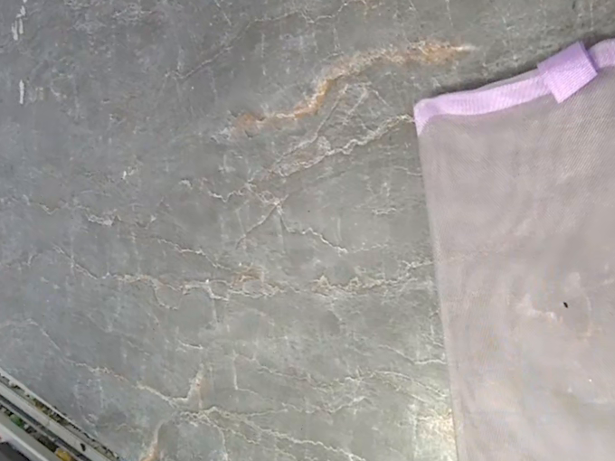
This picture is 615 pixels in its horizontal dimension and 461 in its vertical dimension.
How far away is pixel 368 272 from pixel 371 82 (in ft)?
0.297

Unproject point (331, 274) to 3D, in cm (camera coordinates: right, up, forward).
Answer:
(1.6, -2.2, 33.9)

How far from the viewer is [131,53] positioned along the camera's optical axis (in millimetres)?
472

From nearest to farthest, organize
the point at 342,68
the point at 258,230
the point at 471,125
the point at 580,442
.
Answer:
1. the point at 580,442
2. the point at 471,125
3. the point at 342,68
4. the point at 258,230

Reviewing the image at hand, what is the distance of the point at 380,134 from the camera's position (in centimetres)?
31.4

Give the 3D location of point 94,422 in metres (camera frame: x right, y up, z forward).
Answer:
(-0.152, -0.137, 0.517)

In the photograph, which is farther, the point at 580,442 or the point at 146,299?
the point at 146,299

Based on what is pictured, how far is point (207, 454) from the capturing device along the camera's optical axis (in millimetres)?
419

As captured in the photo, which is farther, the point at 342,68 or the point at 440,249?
the point at 342,68

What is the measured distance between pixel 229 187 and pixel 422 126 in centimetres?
14.6

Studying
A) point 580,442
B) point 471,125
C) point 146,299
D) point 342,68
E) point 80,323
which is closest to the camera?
point 580,442

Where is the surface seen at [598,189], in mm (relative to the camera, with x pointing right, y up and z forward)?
(118, 17, 229)

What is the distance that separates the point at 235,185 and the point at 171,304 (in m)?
0.097

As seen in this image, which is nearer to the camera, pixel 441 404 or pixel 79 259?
pixel 441 404

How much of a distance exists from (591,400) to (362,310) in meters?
0.130

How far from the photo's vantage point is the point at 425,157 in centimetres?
29.4

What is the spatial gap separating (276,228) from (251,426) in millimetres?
115

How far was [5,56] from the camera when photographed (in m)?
0.601

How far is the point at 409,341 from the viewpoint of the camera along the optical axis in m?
0.301

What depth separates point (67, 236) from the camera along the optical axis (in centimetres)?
53.7

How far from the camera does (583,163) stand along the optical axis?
234mm

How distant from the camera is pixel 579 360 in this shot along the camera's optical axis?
23.5cm

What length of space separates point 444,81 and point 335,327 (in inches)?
5.32
